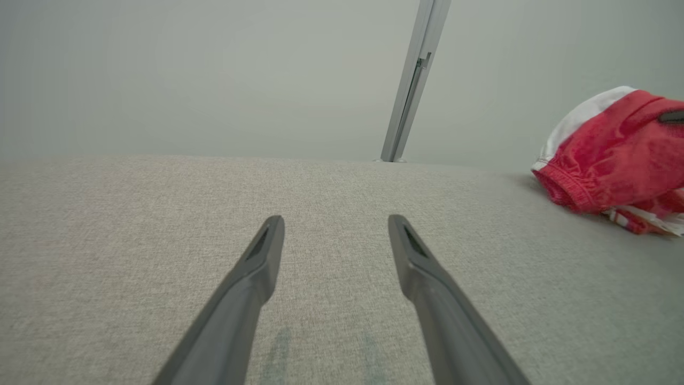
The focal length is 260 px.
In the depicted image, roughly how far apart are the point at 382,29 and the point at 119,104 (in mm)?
513

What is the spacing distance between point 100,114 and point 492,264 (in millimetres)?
649

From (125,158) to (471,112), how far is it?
0.706 m

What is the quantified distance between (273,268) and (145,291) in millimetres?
117

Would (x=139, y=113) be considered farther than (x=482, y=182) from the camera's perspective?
Yes

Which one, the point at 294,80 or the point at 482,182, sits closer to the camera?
the point at 482,182

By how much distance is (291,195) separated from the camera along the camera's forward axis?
10.14 inches

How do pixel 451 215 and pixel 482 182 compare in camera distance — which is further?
pixel 482 182

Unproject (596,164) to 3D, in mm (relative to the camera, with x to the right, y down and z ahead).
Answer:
(309, -28, 304)

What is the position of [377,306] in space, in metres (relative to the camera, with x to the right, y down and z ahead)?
(0.023, 0.073, 0.161)

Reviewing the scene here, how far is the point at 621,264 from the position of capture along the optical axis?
23.2cm

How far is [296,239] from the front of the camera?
202 millimetres

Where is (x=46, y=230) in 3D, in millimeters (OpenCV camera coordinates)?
(-214, 31, 183)

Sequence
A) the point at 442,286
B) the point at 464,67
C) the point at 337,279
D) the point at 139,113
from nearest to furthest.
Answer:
the point at 442,286
the point at 337,279
the point at 139,113
the point at 464,67

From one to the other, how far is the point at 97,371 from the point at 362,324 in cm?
12.9

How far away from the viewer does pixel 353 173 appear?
0.316m

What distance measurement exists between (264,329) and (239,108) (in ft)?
1.564

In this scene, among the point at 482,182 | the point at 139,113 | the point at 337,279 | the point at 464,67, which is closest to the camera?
the point at 337,279

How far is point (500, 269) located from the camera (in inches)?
7.97

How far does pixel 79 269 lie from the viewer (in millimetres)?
158

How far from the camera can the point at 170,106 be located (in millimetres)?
492

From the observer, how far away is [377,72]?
553 millimetres

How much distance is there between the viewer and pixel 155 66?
0.449 metres
